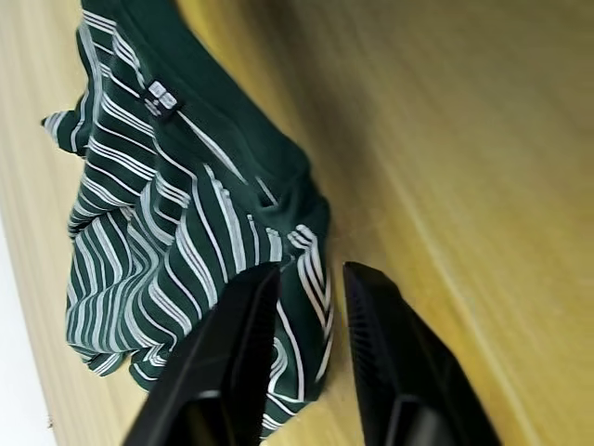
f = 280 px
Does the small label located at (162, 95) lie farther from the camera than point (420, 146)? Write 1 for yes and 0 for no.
1
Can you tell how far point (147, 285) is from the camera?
19.9 cm
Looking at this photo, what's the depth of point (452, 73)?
9.8 cm
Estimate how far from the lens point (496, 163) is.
9.3 cm
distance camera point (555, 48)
8.1 cm
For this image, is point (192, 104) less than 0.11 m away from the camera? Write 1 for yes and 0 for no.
0
